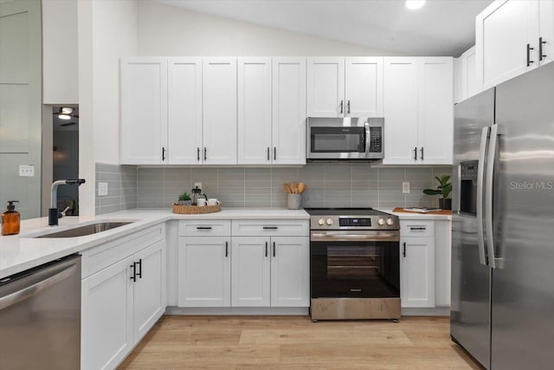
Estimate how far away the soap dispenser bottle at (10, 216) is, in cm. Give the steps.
Edge pixels: (10, 200), (10, 235)
True size ≈ 18.6 cm
Apparent size = 235 − 200 = 35 px
Focal length ≈ 330 px
Distance from the camera = focal length × true size / apparent size = 330 × 18.6 / 35 = 175.4 cm
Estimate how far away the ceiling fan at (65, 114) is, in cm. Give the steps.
Edge pixels: (52, 113), (79, 113)
True size ≈ 26.4 cm
Apparent size = 79 − 52 = 27 px
Distance from the camera = focal length × true size / apparent size = 330 × 26.4 / 27 = 322.7 cm
